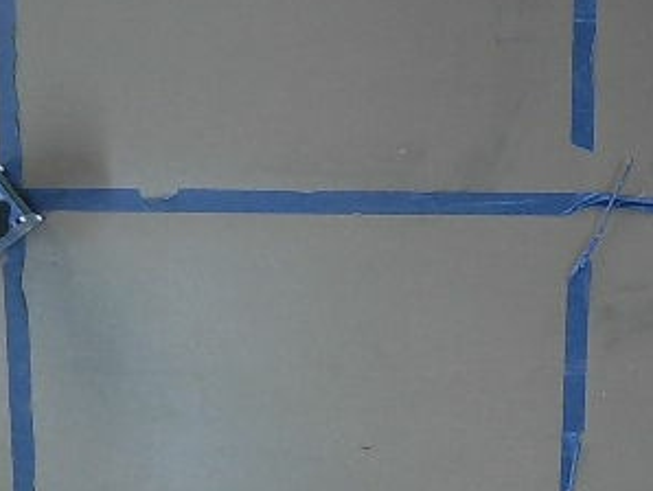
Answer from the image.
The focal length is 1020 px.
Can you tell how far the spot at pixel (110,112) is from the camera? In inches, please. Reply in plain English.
Looking through the camera, the spot at pixel (110,112) is about 17.6 in away.

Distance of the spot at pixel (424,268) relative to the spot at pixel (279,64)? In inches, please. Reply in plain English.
distance from the spot at pixel (279,64) to the spot at pixel (424,268) is roughly 4.1 in

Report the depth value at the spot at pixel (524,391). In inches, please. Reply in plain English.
The image puts the spot at pixel (524,391) at a depth of 17.2 in.

